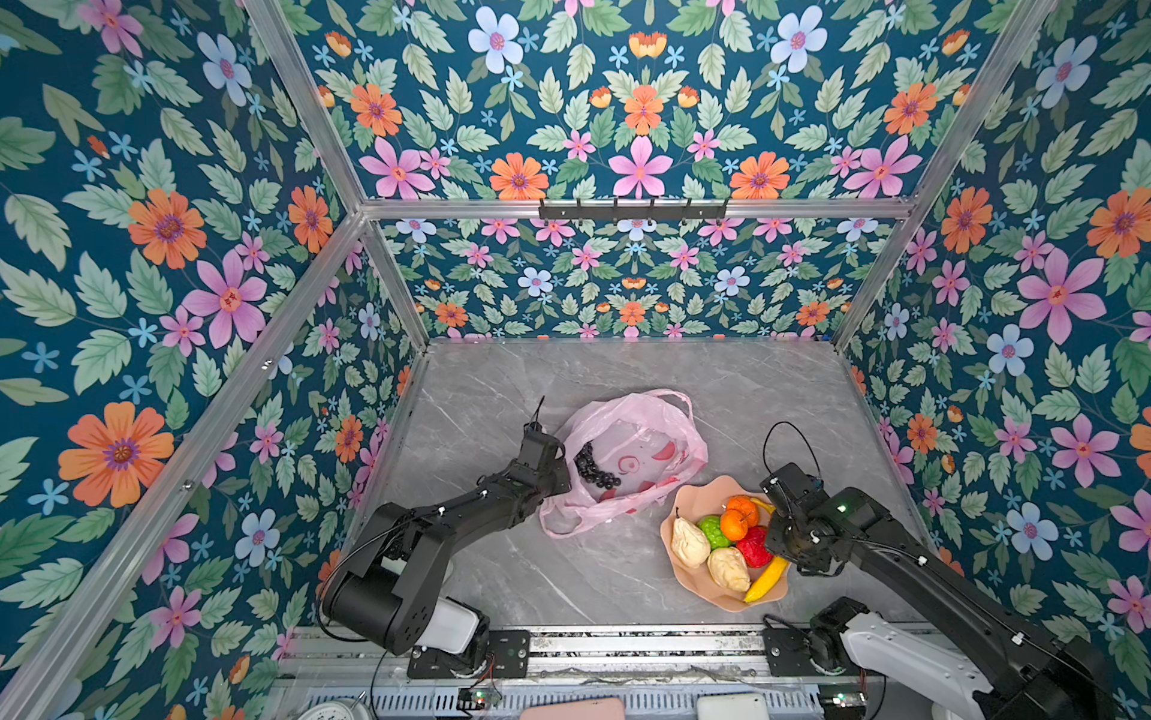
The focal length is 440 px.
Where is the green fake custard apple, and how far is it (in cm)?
(711, 524), 83.8 cm
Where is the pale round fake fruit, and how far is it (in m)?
(690, 542), 0.796 m
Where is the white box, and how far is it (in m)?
(749, 704), 0.689 m
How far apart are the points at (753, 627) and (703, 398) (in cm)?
51.5
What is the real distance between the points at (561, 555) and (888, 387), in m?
0.87
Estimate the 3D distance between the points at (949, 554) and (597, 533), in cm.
71.3
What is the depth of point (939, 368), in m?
0.91
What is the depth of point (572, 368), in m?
1.18
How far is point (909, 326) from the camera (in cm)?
99.9
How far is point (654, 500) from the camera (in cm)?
88.1
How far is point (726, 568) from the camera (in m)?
0.78
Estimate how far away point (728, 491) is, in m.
0.90
